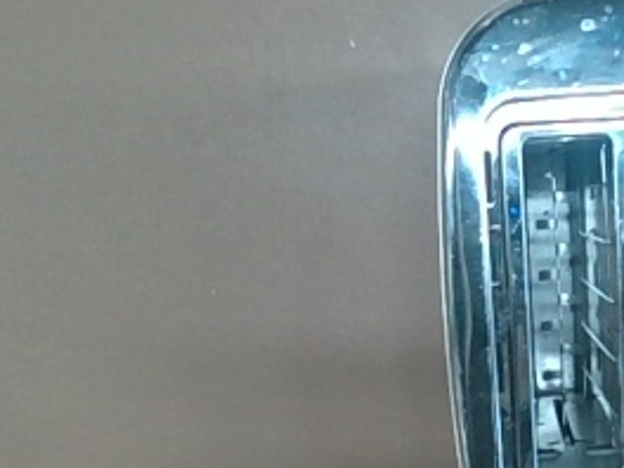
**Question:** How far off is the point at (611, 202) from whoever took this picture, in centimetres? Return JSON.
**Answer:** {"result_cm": 35.6}

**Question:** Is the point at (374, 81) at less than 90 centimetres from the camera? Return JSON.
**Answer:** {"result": true}

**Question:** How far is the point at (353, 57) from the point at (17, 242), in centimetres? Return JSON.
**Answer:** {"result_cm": 23.1}

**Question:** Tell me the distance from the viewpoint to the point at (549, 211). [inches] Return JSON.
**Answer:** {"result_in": 18.7}

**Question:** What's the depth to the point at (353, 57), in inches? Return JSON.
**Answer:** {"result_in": 21.7}

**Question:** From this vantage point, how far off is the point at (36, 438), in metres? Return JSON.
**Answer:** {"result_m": 0.595}

